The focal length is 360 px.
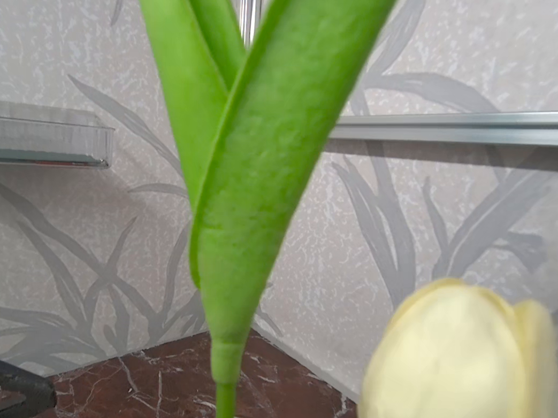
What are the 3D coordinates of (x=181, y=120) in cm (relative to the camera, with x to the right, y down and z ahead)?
(-2.1, -1.7, 7.6)

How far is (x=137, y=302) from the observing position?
69.1 centimetres

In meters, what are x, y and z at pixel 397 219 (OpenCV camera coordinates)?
(0.165, 0.019, 0.558)

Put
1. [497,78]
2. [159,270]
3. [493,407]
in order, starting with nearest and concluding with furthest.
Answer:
[493,407] < [497,78] < [159,270]

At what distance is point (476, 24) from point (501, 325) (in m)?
0.498

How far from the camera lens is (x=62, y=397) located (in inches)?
18.58

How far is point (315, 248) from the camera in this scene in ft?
2.207

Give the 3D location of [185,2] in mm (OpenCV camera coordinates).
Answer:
(-18, -36, 71)

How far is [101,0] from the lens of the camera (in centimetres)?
57.9

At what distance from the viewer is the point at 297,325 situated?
0.711 m

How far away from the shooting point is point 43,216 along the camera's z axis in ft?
1.823

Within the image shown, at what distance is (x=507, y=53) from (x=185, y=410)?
576mm

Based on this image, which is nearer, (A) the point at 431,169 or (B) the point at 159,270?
(A) the point at 431,169

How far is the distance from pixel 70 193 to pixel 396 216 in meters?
0.527

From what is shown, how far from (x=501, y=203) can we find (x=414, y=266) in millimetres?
127

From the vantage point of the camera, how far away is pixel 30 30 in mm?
517

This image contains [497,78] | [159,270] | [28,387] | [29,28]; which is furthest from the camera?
[159,270]

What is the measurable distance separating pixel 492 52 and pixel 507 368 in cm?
48.6

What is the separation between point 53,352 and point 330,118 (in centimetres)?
72.1

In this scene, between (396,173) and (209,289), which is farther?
(396,173)

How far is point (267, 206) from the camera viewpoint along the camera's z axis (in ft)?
0.240

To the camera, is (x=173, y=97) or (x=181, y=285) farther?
(x=181, y=285)

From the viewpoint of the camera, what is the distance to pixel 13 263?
20.96 inches
